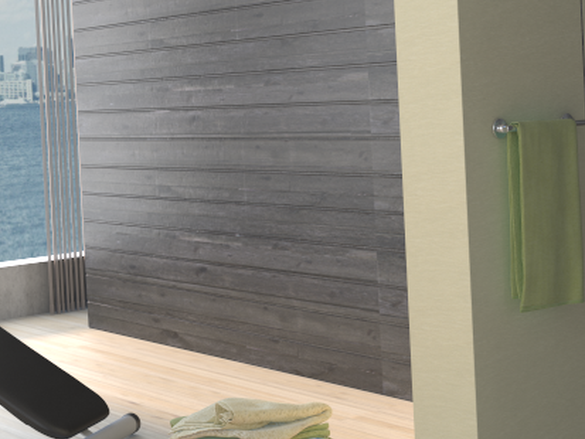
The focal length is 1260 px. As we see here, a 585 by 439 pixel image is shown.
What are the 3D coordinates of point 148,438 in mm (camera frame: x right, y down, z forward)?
(-452, 679, 3979)

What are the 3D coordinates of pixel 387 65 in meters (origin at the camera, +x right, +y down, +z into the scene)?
(0.32, -0.52, 4.20)

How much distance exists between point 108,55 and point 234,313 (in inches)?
53.8

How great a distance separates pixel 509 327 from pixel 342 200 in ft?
5.25

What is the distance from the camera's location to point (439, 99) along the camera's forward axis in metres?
2.83

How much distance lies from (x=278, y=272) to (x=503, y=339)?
1956 mm

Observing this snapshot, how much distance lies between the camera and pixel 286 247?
186 inches

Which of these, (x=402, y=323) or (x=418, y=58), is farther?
(x=402, y=323)

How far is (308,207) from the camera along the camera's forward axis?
4604mm

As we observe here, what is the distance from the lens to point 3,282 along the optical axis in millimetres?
6214

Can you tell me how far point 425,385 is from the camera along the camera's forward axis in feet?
9.73

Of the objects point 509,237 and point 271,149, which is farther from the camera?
point 271,149

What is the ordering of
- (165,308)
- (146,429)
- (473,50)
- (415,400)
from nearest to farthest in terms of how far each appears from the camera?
(473,50)
(415,400)
(146,429)
(165,308)

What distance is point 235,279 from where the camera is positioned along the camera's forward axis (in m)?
4.99

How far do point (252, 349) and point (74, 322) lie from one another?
56.9 inches

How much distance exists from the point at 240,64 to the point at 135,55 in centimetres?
75

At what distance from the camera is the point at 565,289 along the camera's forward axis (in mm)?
2941

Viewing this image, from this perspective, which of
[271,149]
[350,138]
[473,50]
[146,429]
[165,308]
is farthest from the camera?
[165,308]

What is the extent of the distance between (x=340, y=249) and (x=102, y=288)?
1680mm

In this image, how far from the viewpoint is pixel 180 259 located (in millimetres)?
5282

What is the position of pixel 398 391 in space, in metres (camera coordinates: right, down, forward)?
(0.36, 0.58, 4.33)

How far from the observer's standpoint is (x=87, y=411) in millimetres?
3834
